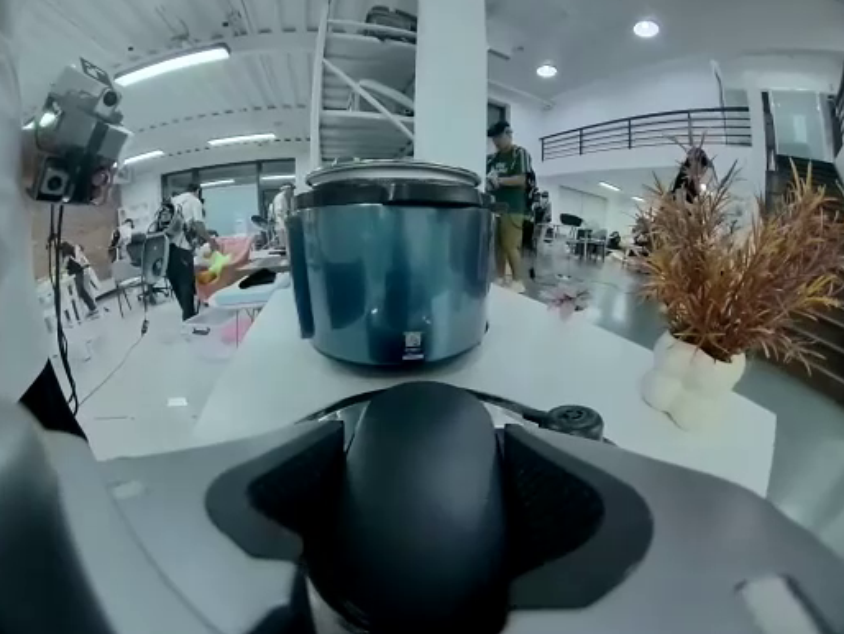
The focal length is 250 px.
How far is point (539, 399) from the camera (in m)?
0.235
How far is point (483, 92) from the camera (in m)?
0.848
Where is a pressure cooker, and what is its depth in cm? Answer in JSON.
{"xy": [389, 240], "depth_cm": 20.6}
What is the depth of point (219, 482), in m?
0.049
